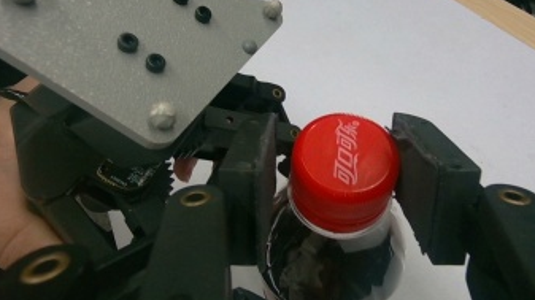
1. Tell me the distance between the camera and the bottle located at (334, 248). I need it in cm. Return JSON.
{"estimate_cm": 12.0}
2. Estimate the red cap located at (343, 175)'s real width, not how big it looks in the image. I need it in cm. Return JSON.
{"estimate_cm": 3.2}
